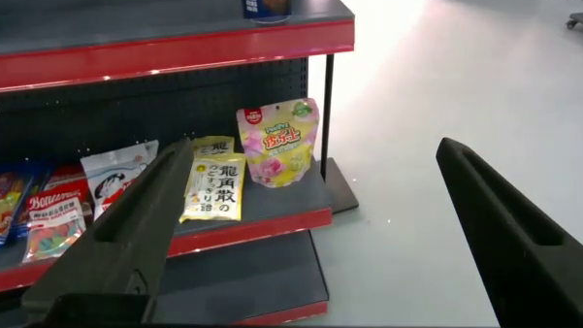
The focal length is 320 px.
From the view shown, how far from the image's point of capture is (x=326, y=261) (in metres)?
1.233

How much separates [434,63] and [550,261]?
245.7cm

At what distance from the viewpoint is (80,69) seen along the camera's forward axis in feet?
1.217

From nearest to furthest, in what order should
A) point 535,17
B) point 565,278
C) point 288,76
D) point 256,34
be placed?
point 565,278 < point 256,34 < point 288,76 < point 535,17

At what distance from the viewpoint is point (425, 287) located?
1178mm

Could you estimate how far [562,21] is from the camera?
275.1 cm

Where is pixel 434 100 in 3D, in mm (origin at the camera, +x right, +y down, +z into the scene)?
(882, -390, 1963)

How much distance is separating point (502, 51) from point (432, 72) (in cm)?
67.6

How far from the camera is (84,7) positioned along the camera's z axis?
0.467 m

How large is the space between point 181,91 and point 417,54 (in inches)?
79.27

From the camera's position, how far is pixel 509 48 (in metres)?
2.406

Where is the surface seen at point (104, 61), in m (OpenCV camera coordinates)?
(-0.219, -0.120, 0.372)

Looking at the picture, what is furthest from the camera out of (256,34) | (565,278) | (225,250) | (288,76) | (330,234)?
(330,234)

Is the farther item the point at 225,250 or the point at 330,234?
the point at 330,234

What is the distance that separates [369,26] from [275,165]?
7.453 feet

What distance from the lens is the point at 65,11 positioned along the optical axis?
457 millimetres

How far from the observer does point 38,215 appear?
26.31 inches

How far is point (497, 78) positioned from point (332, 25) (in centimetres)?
222.1

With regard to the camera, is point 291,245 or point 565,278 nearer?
point 565,278

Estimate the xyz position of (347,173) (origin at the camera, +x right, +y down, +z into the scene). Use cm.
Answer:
(27.8, 4.7, 155.9)

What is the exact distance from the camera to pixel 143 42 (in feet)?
1.218

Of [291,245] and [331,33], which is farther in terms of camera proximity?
[291,245]

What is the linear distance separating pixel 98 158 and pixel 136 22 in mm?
452
